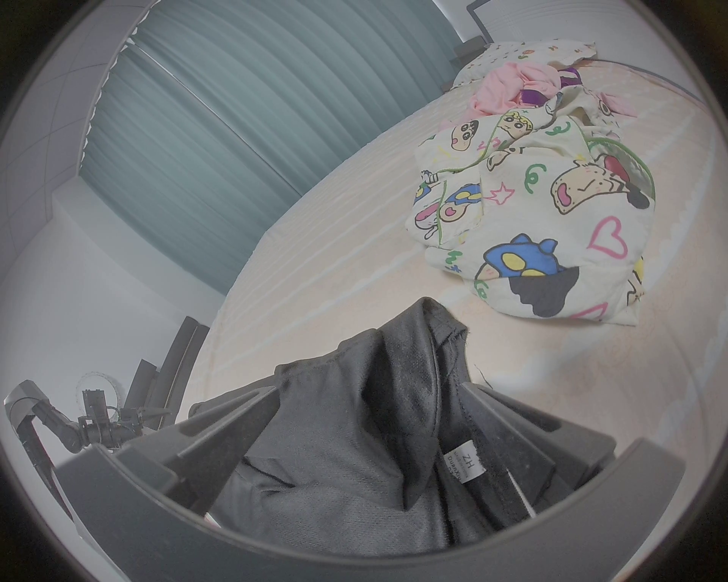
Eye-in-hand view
Of the surface at (357, 115) and the surface at (343, 298), the one nearer the lens is the surface at (343, 298).
The picture puts the surface at (482, 251) at a depth of 103 mm.
Comparing the surface at (194, 293) and the surface at (442, 207), the smaller distance from the camera belongs to the surface at (442, 207).
From where the picture was taken, the surface at (278, 197) is about 1465 mm away.
In camera coordinates, the surface at (522, 239) has a depth of 92 mm.
